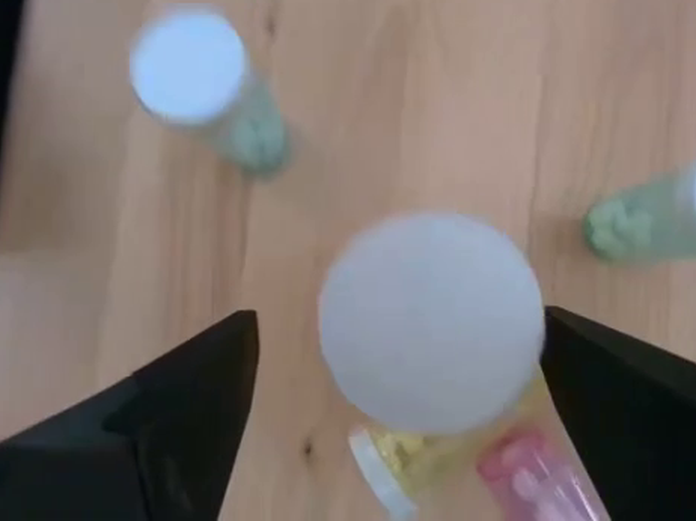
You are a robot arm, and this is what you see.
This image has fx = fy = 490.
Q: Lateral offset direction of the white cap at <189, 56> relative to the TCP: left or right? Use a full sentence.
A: From the hand's current position, the white cap at <189, 56> is to the left.
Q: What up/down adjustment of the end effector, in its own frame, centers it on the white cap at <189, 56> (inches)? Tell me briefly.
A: Move 2.3 in up.
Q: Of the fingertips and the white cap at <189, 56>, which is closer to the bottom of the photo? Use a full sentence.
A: The fingertips are nearer the bottom of the photo than the white cap at <189, 56>.
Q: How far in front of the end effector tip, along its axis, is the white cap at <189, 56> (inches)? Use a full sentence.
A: The forward distance from the fingertips along the gripper's pointing direction to the white cap at <189, 56> is 0.8 in.
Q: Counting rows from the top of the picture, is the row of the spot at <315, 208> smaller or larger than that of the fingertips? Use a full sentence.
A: The row number is smaller for the spot at <315, 208>.
